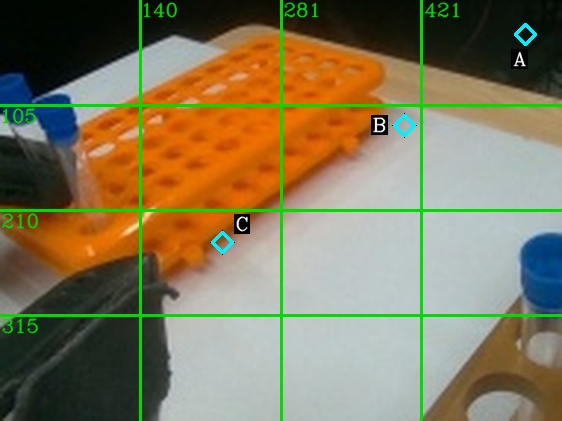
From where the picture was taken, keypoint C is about 39.1 cm away.
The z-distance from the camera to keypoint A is 163.5 cm.
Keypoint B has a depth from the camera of 46.4 cm.
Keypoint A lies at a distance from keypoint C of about 149.8 cm.
